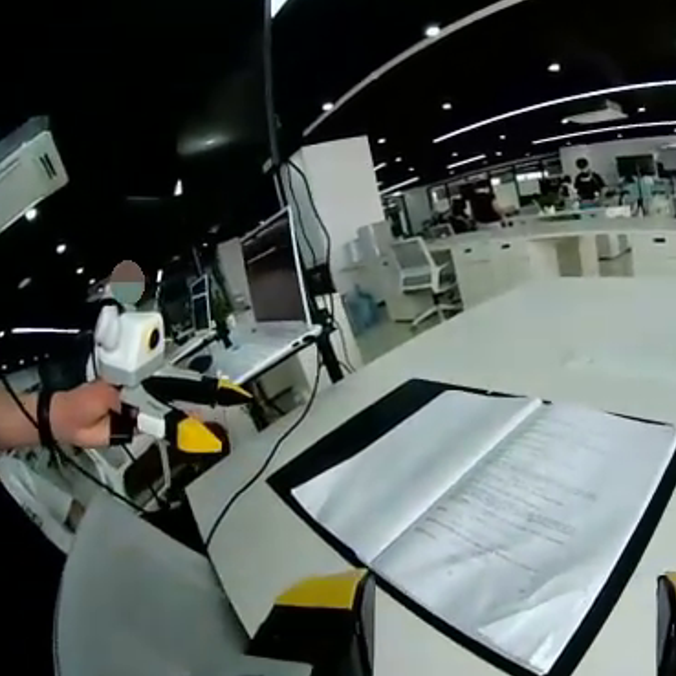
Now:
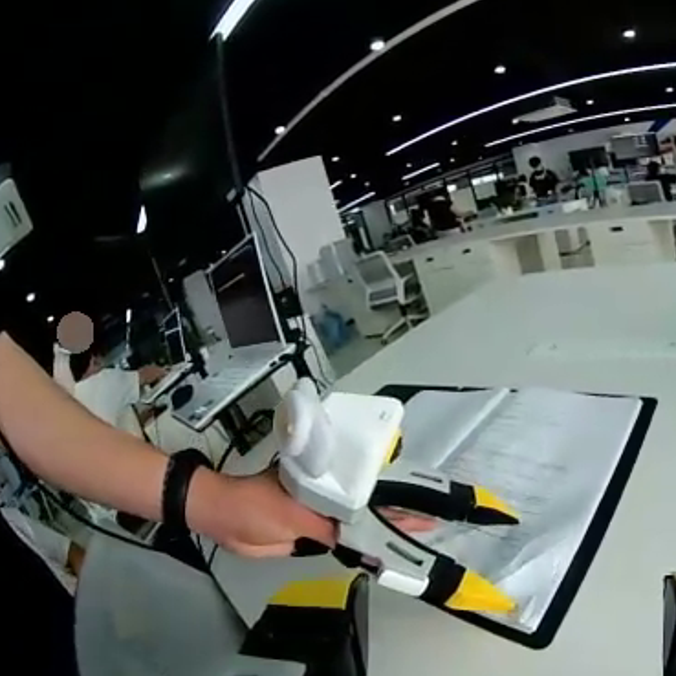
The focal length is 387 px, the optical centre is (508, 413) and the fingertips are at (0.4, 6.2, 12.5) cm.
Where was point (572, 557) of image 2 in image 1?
[595, 597]
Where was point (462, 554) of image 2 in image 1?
[477, 578]
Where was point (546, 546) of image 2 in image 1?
[569, 582]
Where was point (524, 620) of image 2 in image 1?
[537, 660]
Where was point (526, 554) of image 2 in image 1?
[546, 588]
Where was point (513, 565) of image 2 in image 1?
[531, 599]
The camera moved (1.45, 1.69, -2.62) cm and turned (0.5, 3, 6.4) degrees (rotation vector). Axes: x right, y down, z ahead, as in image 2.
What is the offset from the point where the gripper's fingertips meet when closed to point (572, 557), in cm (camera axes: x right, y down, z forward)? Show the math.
In image 1: (595, 597)
Lens distortion: too large to triangulate
Depth by eye: about 28.2 cm
Right of the camera: about 5.0 cm
Down from the camera: about 11.2 cm
From the fingertips = (right, down, depth) - fingertips = (5.0, 11.2, 28.2) - (0.4, 6.2, 12.5) = (4.6, 5.0, 15.7) cm
Between the fingers? no
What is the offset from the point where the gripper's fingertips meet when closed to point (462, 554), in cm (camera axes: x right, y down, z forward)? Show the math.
In image 1: (477, 578)
Lens distortion: too large to triangulate
Depth by eye: about 30.6 cm
Right of the camera: about -3.8 cm
Down from the camera: about 11.7 cm
From the fingertips = (right, down, depth) - fingertips = (-3.8, 11.7, 30.6) - (0.4, 6.2, 12.5) = (-4.2, 5.5, 18.1) cm
Between the fingers? no
